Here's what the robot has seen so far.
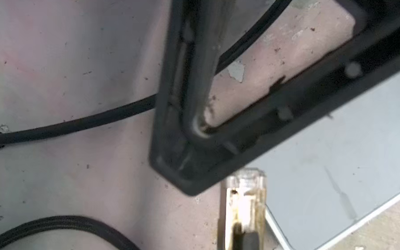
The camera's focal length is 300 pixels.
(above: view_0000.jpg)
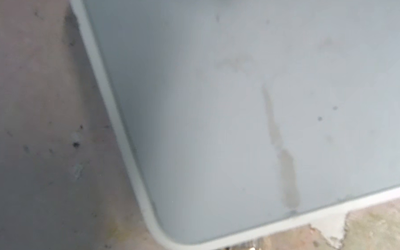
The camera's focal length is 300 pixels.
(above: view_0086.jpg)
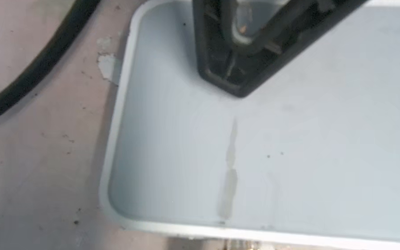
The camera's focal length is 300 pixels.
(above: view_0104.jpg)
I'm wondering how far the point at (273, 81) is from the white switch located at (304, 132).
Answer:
0.019 meters.
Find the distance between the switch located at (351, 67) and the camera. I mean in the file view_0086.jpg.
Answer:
0.071 meters.
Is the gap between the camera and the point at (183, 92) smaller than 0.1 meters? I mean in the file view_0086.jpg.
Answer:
Yes.
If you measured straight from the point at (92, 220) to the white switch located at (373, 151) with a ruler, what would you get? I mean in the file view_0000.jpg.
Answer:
0.151 meters.
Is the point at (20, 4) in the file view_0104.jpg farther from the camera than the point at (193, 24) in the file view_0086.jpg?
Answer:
Yes.
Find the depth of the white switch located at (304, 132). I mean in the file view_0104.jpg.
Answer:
0.093 meters.
